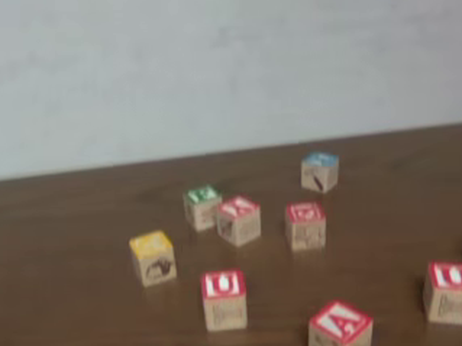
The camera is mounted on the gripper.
### Would a finger opening of 5 cm be too small for the yellow-faced cube @ x=152, y=248?
No.

### State which way the yellow-faced cube @ x=152, y=248 must move sideways for it to be horizontally centred in the photo.
Right.

